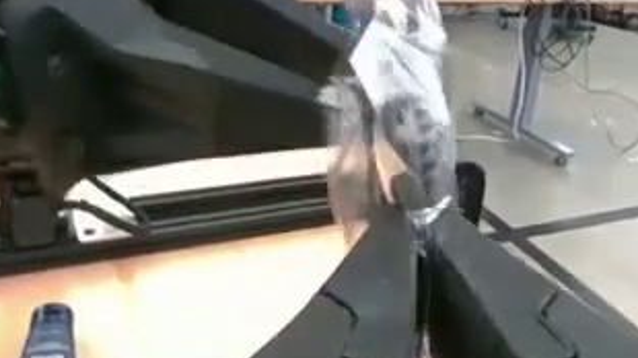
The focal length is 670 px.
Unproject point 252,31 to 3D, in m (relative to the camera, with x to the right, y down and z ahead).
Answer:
(-0.018, -0.041, 0.182)

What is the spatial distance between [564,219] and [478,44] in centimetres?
244.2

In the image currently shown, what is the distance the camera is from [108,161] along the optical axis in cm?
17.7

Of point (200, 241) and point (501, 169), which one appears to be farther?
point (501, 169)

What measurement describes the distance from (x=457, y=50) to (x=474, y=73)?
0.464 meters

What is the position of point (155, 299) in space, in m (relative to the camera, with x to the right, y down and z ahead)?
(-0.128, 0.093, 0.537)

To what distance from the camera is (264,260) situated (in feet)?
1.963

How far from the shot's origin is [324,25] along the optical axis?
180 mm

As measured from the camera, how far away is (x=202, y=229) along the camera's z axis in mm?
607

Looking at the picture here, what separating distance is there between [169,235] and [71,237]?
8.1cm

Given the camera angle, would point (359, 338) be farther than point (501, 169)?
No

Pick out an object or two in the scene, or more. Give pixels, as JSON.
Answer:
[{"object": "clear-wrapped toiletry packet", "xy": [394, 101]}]

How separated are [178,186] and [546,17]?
2606 mm

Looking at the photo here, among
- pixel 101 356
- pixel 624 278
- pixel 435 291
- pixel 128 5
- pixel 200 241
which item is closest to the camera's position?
pixel 435 291

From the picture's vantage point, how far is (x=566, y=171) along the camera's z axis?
9.489ft

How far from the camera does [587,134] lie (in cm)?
331.0

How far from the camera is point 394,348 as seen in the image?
2.47 inches

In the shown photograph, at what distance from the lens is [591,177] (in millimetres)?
2842
